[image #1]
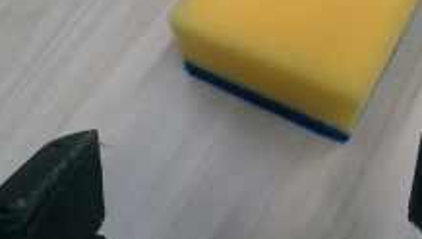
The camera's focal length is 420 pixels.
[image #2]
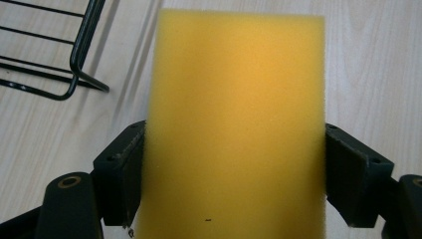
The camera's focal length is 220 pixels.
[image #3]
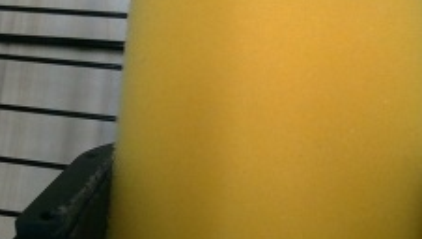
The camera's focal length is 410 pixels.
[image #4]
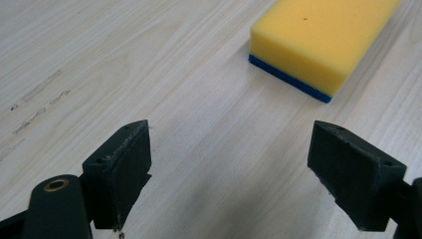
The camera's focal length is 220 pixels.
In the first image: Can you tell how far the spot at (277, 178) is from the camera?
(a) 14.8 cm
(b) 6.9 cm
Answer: (a) 14.8 cm
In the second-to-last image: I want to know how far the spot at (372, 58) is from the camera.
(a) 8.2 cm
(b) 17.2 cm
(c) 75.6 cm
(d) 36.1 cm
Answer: (a) 8.2 cm
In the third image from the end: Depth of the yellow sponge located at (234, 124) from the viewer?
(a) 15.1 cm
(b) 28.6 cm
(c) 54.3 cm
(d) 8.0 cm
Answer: (d) 8.0 cm
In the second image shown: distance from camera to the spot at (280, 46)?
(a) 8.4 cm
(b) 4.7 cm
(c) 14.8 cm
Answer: (a) 8.4 cm
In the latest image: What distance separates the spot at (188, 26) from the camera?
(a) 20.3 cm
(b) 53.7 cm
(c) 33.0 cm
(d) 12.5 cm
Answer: (a) 20.3 cm
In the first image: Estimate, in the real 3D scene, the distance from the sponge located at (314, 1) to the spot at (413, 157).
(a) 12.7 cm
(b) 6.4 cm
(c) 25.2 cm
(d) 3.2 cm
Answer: (b) 6.4 cm
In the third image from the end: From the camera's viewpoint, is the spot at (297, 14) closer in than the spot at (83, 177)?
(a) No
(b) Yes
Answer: (a) No
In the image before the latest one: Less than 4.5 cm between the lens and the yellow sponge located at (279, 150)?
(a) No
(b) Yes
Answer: (a) No
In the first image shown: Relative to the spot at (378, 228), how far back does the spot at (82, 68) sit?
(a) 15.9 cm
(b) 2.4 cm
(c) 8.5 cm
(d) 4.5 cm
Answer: (d) 4.5 cm
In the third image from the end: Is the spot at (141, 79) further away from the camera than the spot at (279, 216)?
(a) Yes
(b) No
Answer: (a) Yes
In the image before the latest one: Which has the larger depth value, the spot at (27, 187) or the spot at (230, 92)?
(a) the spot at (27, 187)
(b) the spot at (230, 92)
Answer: (a) the spot at (27, 187)
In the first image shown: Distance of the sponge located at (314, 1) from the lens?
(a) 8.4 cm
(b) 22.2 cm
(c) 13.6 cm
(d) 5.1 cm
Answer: (c) 13.6 cm
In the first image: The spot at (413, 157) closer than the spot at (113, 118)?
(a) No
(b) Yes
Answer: (b) Yes
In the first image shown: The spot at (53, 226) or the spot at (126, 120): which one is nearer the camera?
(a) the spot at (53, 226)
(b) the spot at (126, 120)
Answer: (a) the spot at (53, 226)
